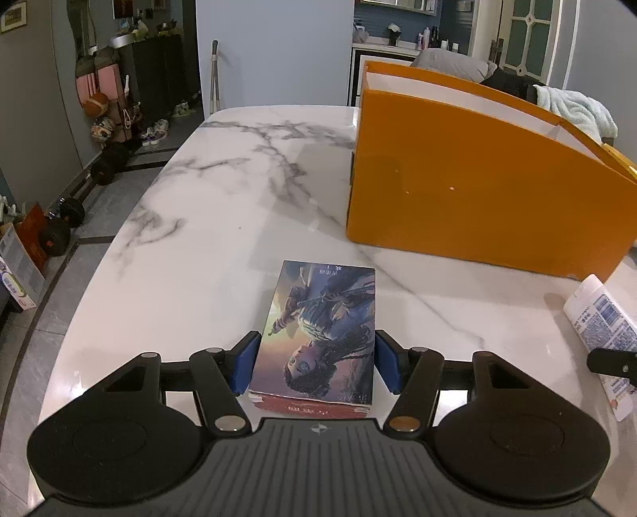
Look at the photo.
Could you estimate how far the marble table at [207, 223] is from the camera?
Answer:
24.1 centimeters
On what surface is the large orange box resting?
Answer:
The large orange box is resting on a white table with grey marble veining.
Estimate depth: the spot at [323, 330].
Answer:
13.8 centimeters
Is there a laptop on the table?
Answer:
No, there is not.
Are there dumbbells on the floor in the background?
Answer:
Yes, there are black dumbbells on the floor at the left.
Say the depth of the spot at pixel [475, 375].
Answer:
7.7 centimeters
